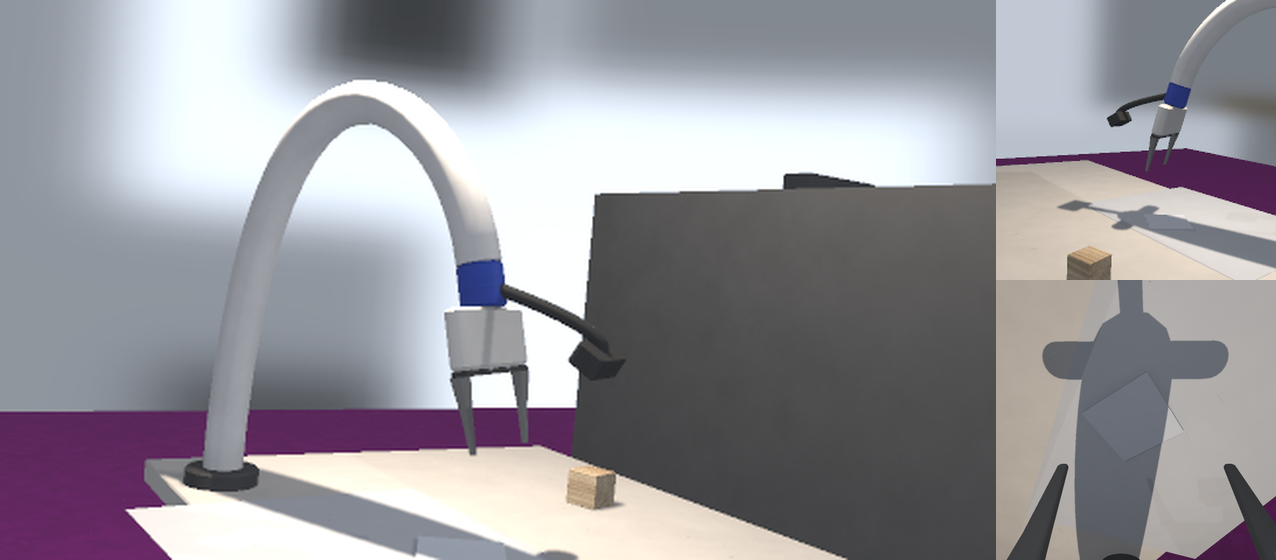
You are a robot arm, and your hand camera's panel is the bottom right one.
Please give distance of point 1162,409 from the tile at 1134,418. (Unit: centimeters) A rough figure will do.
4 centimeters

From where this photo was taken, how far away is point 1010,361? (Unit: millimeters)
198 millimeters

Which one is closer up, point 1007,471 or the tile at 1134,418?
the tile at 1134,418

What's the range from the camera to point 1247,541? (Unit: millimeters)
1632 millimeters

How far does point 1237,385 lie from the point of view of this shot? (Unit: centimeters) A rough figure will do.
22 centimeters

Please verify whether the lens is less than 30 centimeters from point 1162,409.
yes

